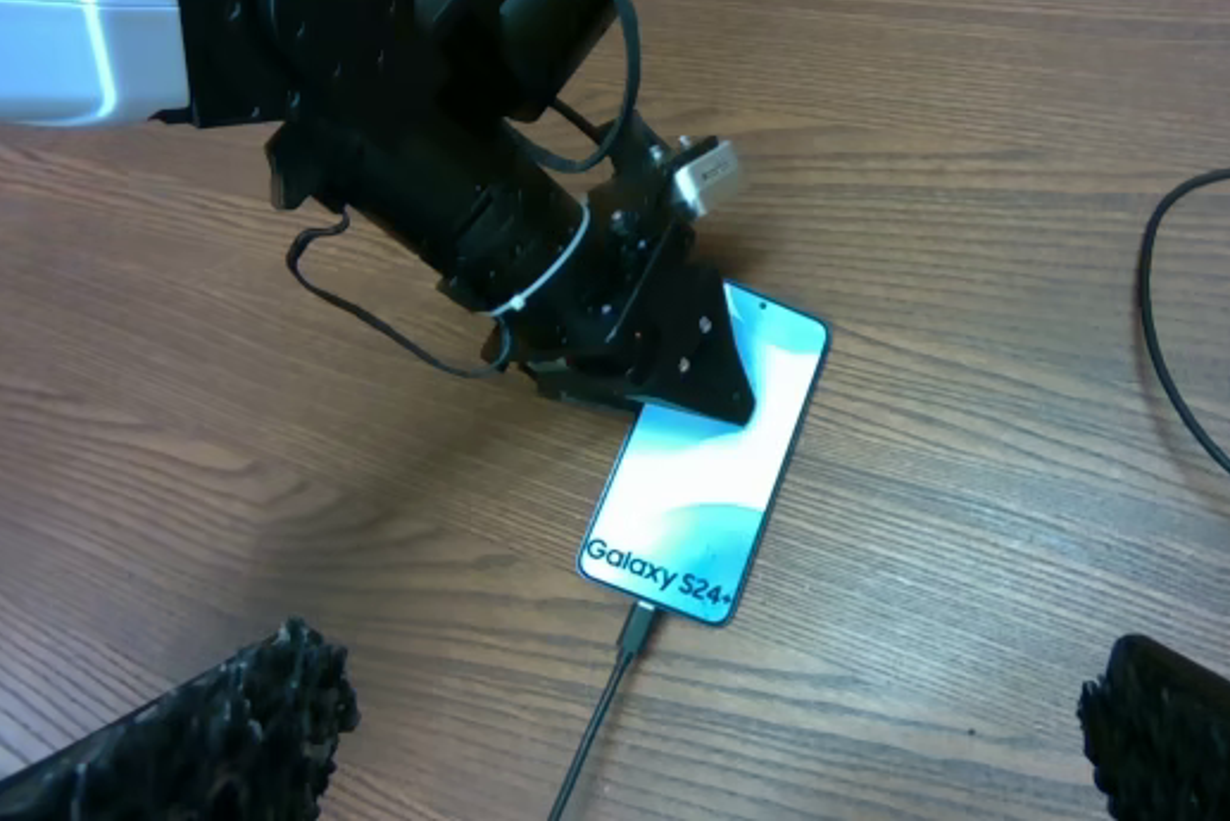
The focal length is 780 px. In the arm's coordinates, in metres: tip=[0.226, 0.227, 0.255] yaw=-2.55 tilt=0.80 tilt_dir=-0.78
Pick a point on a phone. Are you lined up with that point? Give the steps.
Phone: at (686, 500)
Going straight down, the gripper lands at: (853, 675)
Gap right in the image ~ -0.075 m
Gap up in the image ~ 0.078 m
Image right, in the arm's axes = (cos(yaw), sin(yaw)) = (cos(-2.55), sin(-2.55)) = (-0.830, -0.558)
Image up, in the arm's axes = (-sin(yaw), cos(yaw)) = (0.558, -0.830)
Move = gap right * image right + gap up * image up = -0.075 * (-0.830, -0.558) + 0.078 * (0.558, -0.830) = (0.106, -0.023) m
Target = tip + move = (0.226, 0.227) + (0.106, -0.023) = (0.332, 0.204) m
Distance to move = sqrt(0.106**2 + (-0.023)**2) = 0.108 m
Lined up (within 0.02 m)? 0.108 >= 0.02, so no
